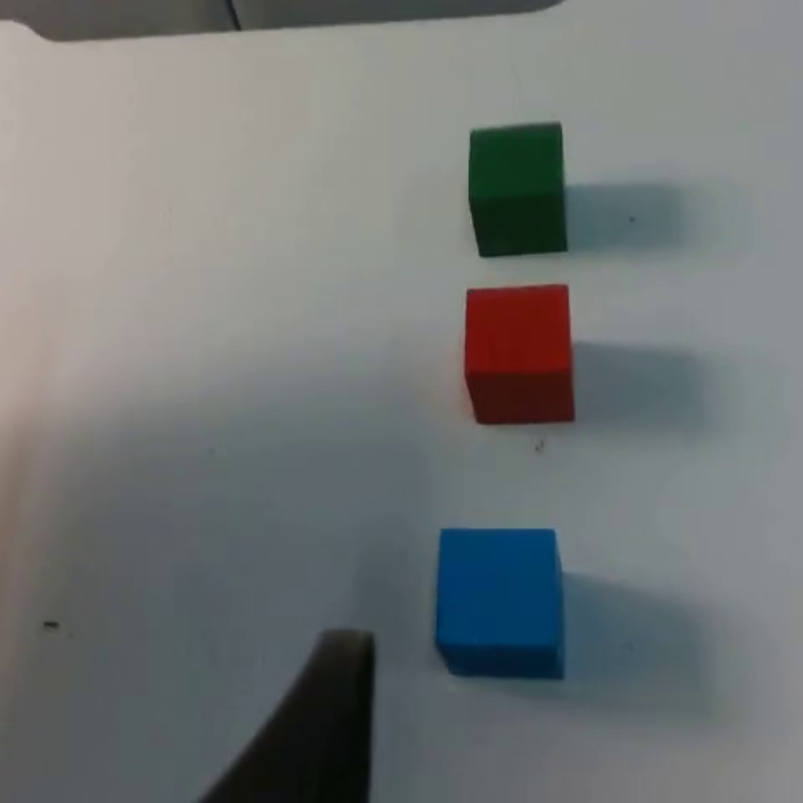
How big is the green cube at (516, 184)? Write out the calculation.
True span ≈ 6.6 cm
Edges: (513, 127), (521, 254)
Apparent span = sqrt((521 - 513)^2 + (254 - 127)^2) = 127 px
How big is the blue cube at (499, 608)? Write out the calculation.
True span ≈ 6.4 cm
Edges: (499, 531), (499, 676)
Apparent span = 676 - 531 = 145 px
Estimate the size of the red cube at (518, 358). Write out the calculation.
True span ≈ 6.6 cm
Edges: (515, 288), (521, 422)
Apparent span = sqrt((521 - 515)^2 + (422 - 288)^2) = 134 px
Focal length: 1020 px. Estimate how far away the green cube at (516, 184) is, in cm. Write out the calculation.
Distance = focal length * true span / apparent span = 1020 * 6.6 / 127 = 53.0 cm
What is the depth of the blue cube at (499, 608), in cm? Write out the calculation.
Distance = focal length * true span / apparent span = 1020 * 6.4 / 145 = 45.0 cm
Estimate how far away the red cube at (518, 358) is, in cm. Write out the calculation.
Distance = focal length * true span / apparent span = 1020 * 6.6 / 134 = 50.2 cm
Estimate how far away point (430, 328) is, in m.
0.55
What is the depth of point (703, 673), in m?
0.43
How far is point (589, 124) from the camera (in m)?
0.60
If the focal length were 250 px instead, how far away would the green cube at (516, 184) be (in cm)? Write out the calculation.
Distance = focal length * true span / apparent span = 250 * 6.6 / 127 = 13.0 cm
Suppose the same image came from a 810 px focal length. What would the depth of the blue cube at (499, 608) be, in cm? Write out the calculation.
Distance = focal length * true span / apparent span = 810 * 6.4 / 145 = 35.8 cm
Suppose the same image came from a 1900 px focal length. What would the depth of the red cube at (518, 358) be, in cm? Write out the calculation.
Distance = focal length * true span / apparent span = 1900 * 6.6 / 134 = 93.6 cm
